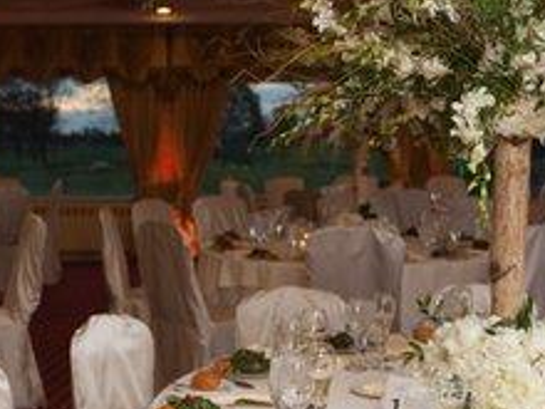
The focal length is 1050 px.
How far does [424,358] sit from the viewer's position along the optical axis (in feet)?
9.05

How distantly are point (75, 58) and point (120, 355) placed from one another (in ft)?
31.9

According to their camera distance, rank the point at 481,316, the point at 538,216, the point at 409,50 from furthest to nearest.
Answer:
the point at 538,216 > the point at 481,316 > the point at 409,50

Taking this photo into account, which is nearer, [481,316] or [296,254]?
[481,316]

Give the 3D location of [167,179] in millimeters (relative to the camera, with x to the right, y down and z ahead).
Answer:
(-1310, -309, 12921)

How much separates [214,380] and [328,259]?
9.07 feet

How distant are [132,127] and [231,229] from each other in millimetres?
5101

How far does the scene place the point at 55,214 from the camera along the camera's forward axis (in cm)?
1067

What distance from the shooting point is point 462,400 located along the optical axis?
2.45m

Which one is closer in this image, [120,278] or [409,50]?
[409,50]

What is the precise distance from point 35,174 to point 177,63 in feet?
8.30

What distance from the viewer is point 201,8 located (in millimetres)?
11530

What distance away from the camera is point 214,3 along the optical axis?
11.2 m

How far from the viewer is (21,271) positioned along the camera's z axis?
19.8 ft

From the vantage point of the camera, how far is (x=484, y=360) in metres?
2.62

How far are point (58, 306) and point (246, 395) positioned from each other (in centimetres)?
671

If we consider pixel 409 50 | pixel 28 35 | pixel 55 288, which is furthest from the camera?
pixel 28 35

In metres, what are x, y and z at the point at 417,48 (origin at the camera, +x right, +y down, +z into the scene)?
(0.36, -0.39, 2.66)

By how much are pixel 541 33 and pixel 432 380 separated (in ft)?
2.80

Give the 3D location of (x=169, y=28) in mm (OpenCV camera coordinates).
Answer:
(-1252, -2137, 12611)

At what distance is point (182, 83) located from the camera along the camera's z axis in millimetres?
12769

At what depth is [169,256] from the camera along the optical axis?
5.64m

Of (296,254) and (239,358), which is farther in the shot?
(296,254)
